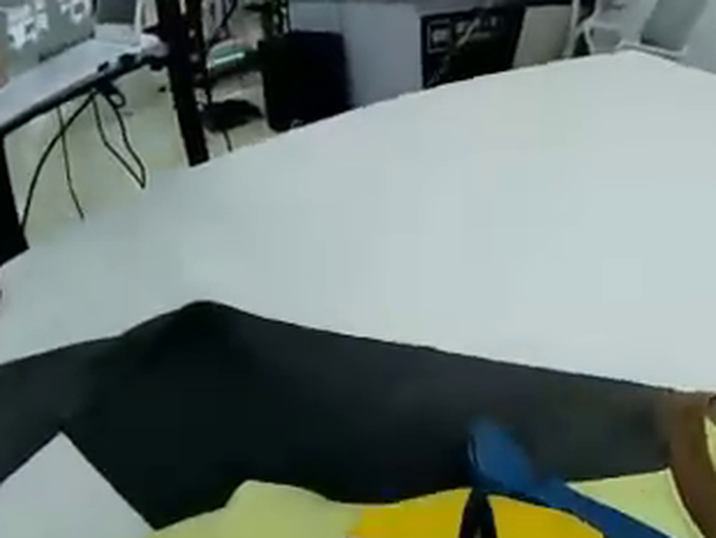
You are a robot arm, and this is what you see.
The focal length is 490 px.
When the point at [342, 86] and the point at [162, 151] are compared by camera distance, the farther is the point at [162, 151].
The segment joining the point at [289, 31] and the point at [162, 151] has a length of 1.1 metres.
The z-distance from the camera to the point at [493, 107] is 0.5 metres.
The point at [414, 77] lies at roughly 1.9 metres from the camera.
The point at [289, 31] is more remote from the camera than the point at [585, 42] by 0.3 metres.
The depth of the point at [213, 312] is 0.3 metres.
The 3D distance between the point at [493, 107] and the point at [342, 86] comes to 2.0 metres.
